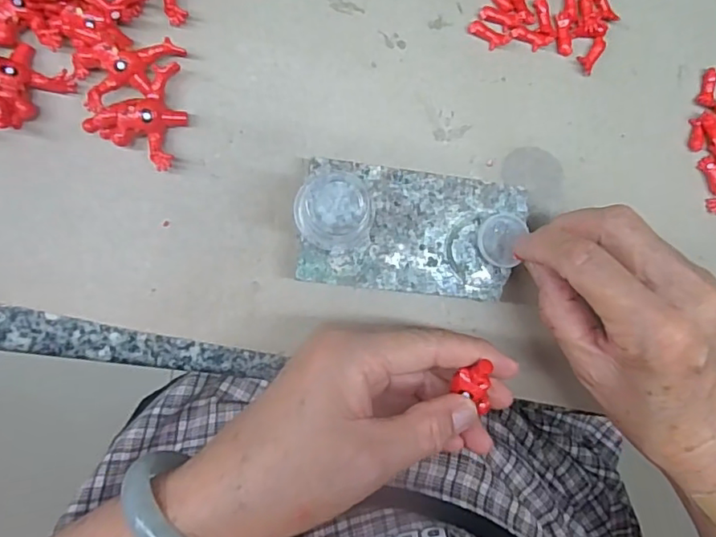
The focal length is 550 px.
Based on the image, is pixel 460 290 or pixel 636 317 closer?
pixel 636 317

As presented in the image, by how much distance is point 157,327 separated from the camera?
0.908 ft

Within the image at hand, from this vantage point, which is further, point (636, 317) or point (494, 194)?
point (494, 194)

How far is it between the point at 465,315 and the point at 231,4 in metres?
0.20

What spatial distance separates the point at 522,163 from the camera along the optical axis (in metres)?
0.29

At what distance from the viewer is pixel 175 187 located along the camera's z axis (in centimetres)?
27.4

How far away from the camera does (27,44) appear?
26.7cm

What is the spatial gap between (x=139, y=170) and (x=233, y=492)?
0.505ft

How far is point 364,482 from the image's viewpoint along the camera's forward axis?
8.54 inches

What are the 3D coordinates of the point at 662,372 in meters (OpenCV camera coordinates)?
(0.119, 0.039, 0.207)

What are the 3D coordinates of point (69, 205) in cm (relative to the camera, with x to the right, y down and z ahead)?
(-13.6, -3.2, 27.6)

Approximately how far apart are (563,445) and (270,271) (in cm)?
26.6

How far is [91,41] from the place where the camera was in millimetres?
256

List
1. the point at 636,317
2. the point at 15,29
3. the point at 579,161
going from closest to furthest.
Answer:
the point at 636,317 → the point at 15,29 → the point at 579,161

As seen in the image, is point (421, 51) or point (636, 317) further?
point (421, 51)

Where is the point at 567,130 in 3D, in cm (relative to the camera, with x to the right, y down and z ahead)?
(11.9, -7.8, 29.5)

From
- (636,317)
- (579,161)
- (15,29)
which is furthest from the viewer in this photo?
(579,161)

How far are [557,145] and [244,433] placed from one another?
0.705ft

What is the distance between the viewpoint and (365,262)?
27.0 cm

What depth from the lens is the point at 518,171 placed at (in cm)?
29.3

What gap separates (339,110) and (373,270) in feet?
0.28

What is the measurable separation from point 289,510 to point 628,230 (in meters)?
0.17

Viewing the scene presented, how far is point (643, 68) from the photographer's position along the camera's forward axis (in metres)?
0.30
